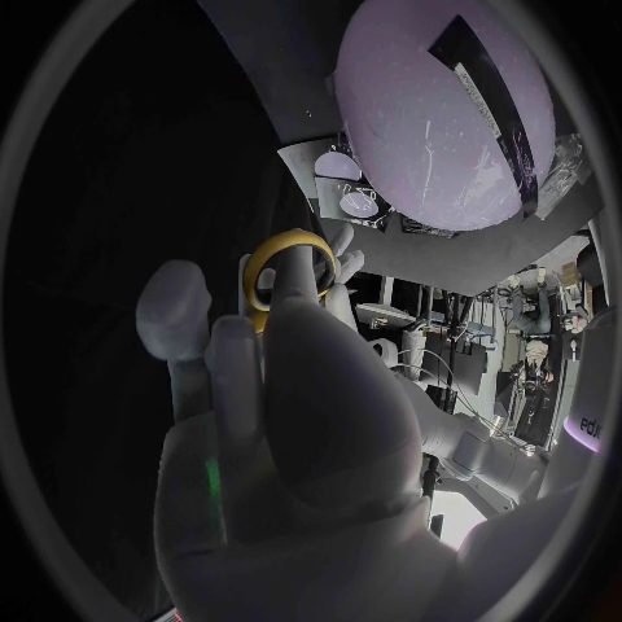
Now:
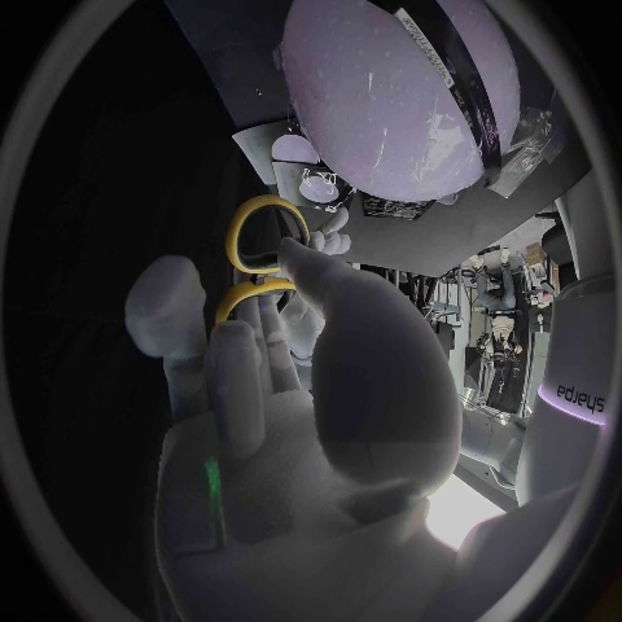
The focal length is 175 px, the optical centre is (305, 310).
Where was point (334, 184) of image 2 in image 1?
[374, 200]
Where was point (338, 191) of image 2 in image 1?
[378, 207]
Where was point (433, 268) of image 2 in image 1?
[469, 287]
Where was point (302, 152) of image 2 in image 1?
[344, 169]
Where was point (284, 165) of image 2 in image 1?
[326, 180]
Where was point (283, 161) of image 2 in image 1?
[325, 176]
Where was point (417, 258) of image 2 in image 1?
[454, 276]
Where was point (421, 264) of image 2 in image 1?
[457, 283]
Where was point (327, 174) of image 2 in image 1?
[367, 190]
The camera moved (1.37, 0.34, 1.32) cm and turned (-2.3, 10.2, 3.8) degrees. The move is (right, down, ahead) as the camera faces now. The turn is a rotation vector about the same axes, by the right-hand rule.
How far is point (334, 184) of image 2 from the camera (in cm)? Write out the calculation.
In image 1: (374, 200)
Lens distortion: too large to triangulate
Estimated depth ≈ 32.0 cm
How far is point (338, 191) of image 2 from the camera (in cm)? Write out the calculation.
In image 1: (378, 207)
Lens distortion: too large to triangulate
Estimated depth ≈ 33.5 cm
